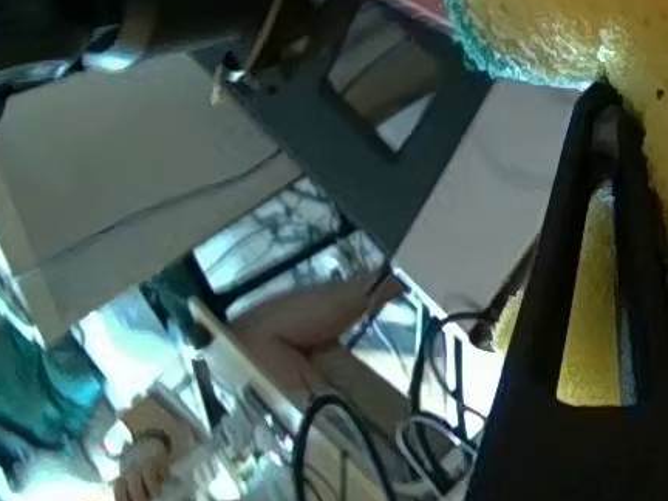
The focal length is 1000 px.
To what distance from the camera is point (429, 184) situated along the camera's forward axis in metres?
0.449

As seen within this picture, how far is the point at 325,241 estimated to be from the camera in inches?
92.94

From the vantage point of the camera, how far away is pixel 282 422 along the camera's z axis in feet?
6.199

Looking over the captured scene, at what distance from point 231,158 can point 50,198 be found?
11.00 inches

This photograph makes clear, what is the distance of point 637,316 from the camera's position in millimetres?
99

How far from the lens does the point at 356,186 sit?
48.1cm

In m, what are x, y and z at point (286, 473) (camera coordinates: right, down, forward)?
(-0.074, 0.406, 1.964)

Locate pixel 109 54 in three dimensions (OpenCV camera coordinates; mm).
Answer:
(-88, -80, 429)

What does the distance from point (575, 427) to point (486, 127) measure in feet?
1.105

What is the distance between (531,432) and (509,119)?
1.076 ft

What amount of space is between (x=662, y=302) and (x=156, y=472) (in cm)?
200.3

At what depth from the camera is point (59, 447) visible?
4.113m

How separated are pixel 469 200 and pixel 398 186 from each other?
0.142 ft

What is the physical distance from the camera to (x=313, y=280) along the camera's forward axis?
2336 millimetres

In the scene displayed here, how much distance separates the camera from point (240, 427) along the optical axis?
2.009 metres

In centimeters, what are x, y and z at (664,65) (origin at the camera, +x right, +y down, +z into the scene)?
(4.0, -2.2, 11.5)

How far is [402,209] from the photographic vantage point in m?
0.462
